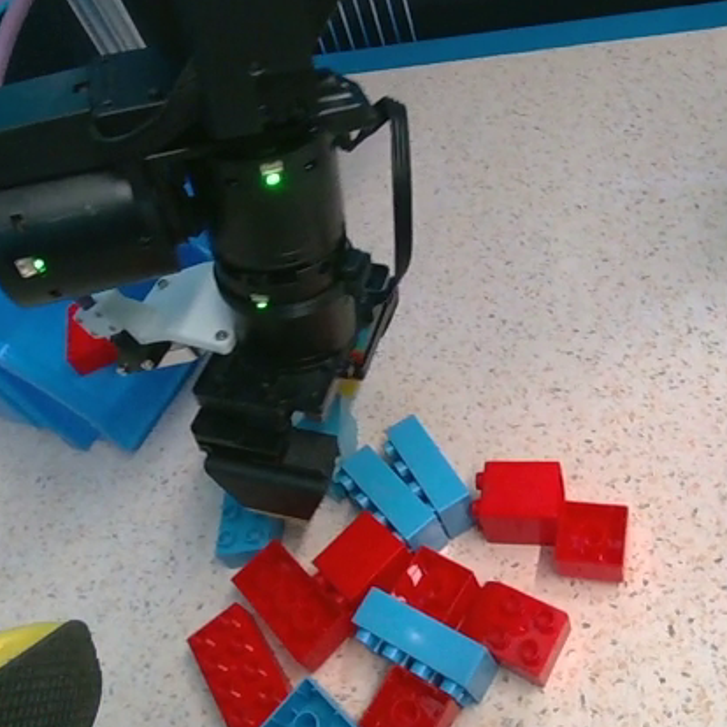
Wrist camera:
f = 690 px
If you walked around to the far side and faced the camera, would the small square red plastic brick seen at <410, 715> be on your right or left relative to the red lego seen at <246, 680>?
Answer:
Left
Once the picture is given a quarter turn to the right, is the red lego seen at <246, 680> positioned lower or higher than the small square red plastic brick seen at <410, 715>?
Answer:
Higher
